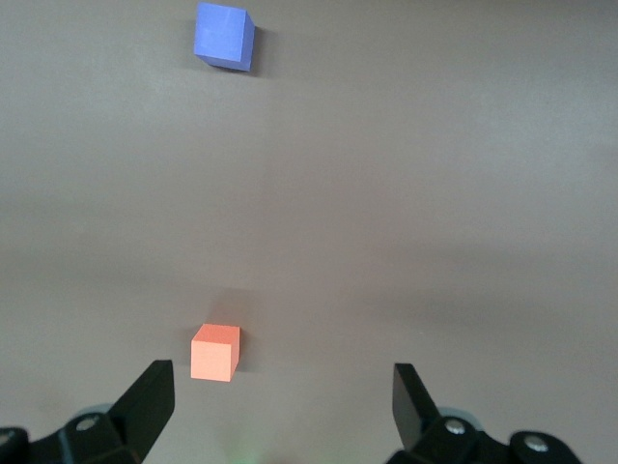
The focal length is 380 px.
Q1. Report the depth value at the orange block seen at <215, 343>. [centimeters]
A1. 54.9 cm

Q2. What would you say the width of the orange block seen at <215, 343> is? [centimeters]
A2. 7.1 cm

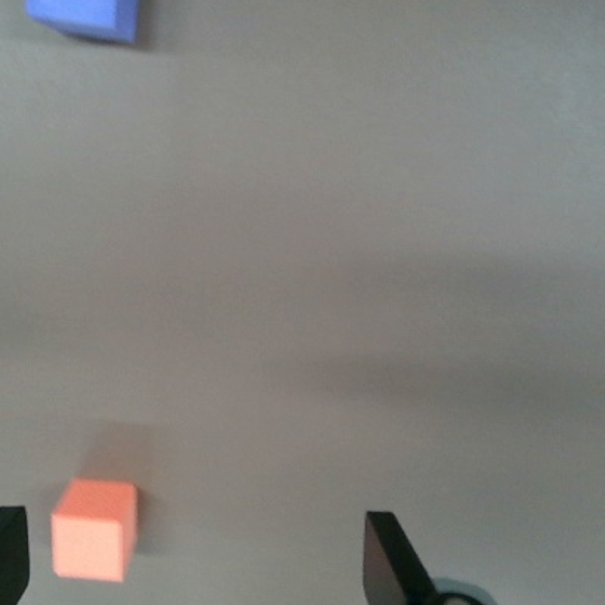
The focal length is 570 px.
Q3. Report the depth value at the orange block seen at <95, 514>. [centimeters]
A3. 50.2 cm

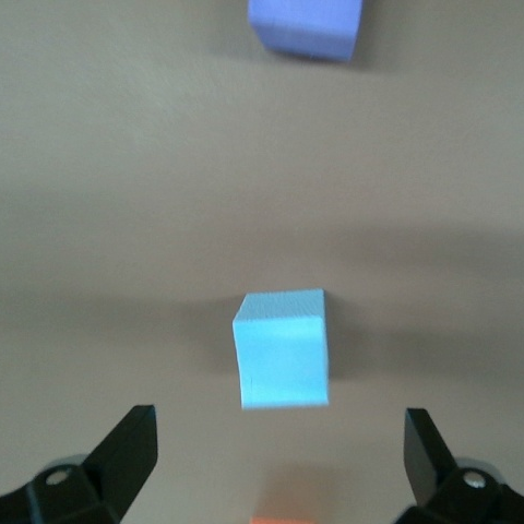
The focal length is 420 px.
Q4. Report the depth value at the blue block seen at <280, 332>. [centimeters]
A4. 27.5 cm

